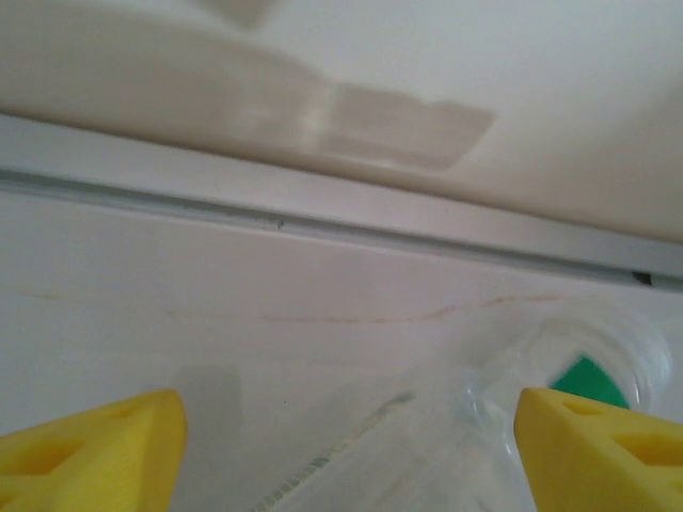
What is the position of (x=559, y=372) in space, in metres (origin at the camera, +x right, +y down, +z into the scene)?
(0.094, 0.051, 0.180)

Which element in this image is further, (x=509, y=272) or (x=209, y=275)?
(x=509, y=272)

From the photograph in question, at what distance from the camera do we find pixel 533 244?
200mm

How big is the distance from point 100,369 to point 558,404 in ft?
0.406

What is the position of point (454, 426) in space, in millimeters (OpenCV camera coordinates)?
(42, 64, 157)

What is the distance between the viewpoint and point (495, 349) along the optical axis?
17.4 centimetres

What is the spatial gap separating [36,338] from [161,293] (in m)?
0.036

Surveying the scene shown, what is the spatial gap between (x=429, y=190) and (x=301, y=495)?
133 millimetres

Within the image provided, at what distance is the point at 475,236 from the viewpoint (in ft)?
0.624

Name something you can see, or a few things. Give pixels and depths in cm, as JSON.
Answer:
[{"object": "back rail", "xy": [320, 203], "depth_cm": 17.0}]

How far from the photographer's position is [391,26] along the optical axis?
0.116 meters

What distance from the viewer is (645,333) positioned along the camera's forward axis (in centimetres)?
20.4

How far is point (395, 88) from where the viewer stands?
0.454 feet

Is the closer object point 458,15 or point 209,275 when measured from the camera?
point 458,15

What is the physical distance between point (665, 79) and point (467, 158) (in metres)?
0.067

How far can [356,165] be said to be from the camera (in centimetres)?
17.8

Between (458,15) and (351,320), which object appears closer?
(458,15)

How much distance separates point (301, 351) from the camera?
148mm
